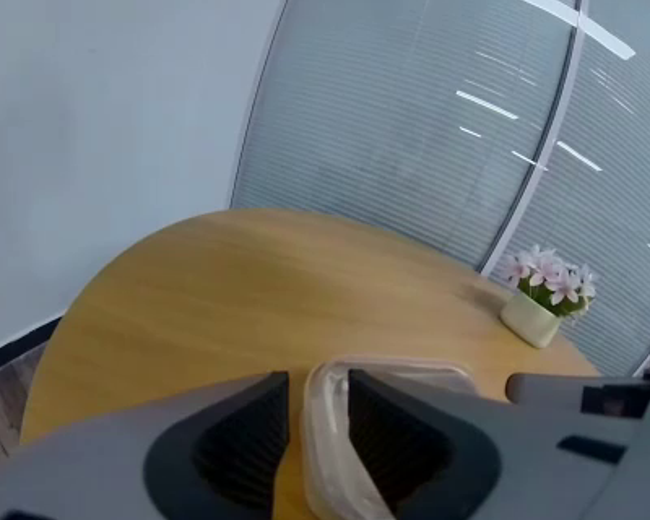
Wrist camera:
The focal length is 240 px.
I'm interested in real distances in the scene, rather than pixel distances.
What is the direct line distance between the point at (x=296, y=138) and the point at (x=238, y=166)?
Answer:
275mm.
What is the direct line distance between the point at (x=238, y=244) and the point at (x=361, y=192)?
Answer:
568mm.
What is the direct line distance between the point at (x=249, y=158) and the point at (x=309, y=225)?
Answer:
533mm.
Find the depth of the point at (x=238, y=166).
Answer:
924mm.
